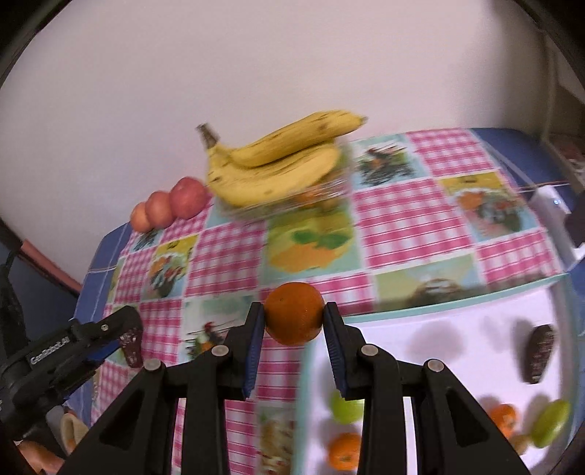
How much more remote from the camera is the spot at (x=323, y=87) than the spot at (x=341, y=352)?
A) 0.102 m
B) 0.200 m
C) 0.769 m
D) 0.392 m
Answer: B)
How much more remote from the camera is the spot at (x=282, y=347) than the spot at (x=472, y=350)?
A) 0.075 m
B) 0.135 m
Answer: A)
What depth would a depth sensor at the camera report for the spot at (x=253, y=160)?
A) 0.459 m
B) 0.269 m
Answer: B)
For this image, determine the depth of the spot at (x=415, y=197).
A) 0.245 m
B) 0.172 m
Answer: A)
